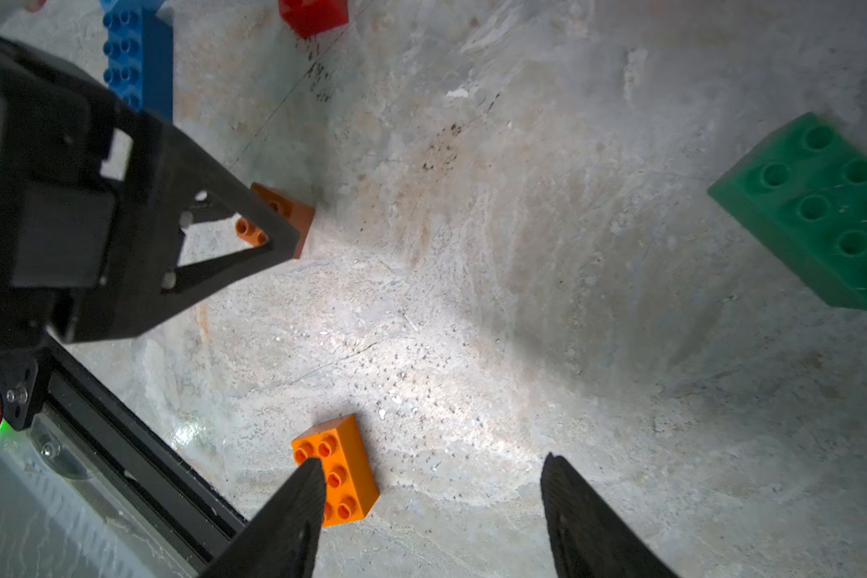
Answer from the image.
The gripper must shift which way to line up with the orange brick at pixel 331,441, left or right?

left

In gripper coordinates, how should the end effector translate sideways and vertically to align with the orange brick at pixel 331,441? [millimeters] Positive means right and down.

-51, 61

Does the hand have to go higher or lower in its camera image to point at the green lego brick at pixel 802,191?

up

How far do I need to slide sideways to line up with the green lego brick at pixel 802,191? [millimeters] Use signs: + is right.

136

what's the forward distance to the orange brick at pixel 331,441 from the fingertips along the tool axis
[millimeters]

63

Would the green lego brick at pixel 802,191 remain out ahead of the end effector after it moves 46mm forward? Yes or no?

Yes

